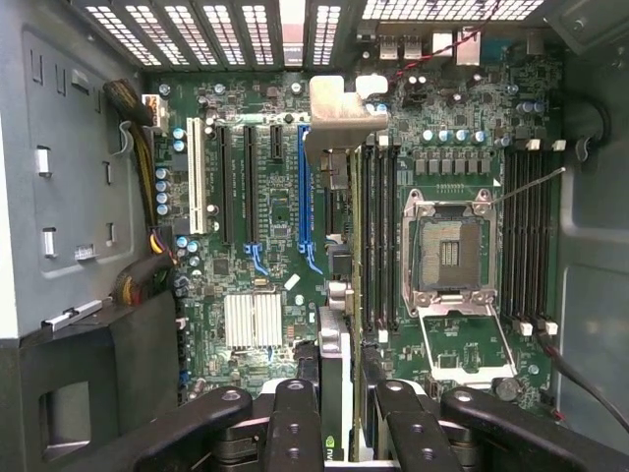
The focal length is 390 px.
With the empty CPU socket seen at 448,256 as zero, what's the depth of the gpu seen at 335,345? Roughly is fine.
About -7 in

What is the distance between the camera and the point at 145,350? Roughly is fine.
About 9 in

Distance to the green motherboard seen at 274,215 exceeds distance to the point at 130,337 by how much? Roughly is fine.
About 4 in

